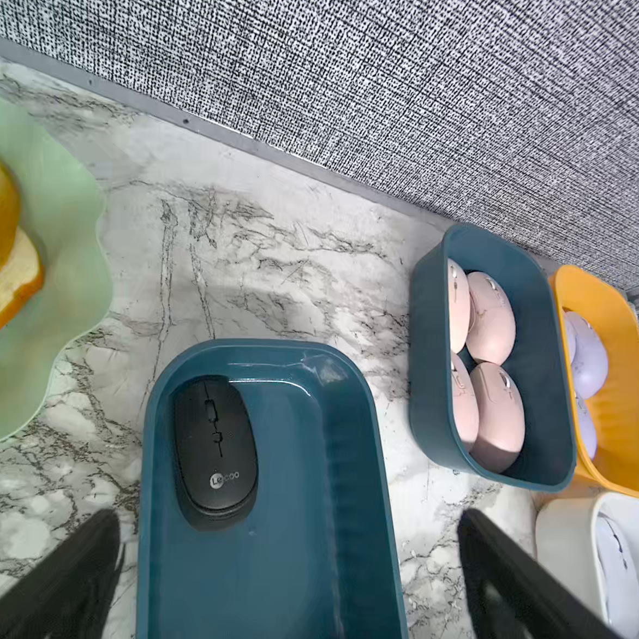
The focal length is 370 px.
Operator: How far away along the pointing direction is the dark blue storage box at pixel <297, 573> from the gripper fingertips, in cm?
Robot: Around 10.0 centimeters to go.
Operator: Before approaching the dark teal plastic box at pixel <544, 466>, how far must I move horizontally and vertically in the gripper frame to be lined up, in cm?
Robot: You'd move 25.0 centimeters to the right and 18.5 centimeters down.
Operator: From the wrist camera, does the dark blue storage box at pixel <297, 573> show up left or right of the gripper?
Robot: Right, as far as I can tell.
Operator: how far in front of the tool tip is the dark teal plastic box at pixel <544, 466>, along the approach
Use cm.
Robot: I'd say 18.8 centimeters.
